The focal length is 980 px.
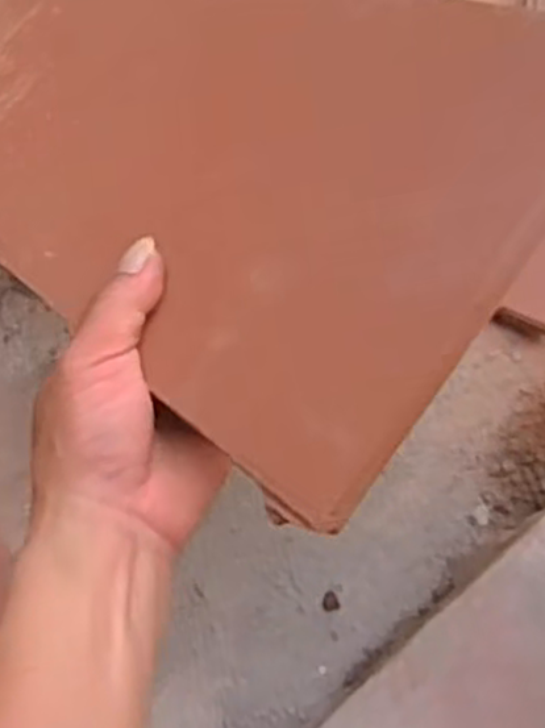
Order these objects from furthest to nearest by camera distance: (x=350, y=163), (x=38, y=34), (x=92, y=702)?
(x=38, y=34), (x=350, y=163), (x=92, y=702)

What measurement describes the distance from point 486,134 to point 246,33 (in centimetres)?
17.1

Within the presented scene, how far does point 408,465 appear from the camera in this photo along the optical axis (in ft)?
2.173

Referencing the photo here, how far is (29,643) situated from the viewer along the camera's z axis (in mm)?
347

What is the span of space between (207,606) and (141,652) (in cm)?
26.2

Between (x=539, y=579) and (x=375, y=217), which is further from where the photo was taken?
(x=539, y=579)

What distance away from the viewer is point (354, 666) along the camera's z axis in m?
0.623

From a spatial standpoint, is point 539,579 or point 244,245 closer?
point 244,245

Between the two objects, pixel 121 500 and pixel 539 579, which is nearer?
pixel 121 500

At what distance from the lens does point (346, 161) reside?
38.9cm

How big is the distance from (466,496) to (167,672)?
0.718 feet

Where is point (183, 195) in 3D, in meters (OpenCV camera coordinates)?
(-0.040, -0.076, 0.434)

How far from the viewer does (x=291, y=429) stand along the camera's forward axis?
0.341 meters

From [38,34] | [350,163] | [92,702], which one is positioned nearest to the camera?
[92,702]

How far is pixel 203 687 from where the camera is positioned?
2.013 ft

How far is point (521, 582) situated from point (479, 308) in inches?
12.87

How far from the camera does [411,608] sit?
25.06 inches

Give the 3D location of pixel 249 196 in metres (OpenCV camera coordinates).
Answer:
(-0.010, -0.071, 0.411)

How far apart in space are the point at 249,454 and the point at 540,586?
32.3cm

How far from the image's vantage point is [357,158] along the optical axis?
1.267 ft

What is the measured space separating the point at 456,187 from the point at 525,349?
371mm

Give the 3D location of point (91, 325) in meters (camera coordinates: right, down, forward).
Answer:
(-0.072, -0.016, 0.389)

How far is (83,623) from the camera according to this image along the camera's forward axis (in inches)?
14.02
